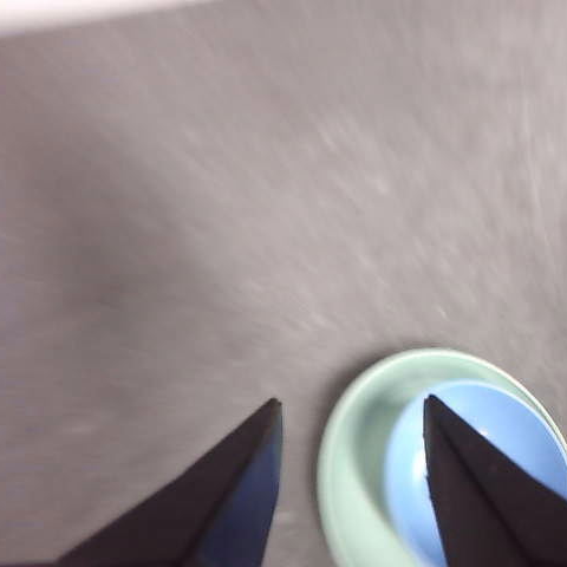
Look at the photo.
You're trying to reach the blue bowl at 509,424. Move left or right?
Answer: right
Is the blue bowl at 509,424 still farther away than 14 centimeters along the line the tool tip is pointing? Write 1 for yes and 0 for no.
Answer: 1
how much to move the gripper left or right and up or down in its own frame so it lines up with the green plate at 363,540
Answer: 0.5 centimeters right; 22.8 centimeters down
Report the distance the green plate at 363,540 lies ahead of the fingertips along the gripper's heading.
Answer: 18.5 centimeters
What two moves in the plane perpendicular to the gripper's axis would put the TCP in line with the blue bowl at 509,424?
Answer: 11.6 centimeters right; 17.2 centimeters down
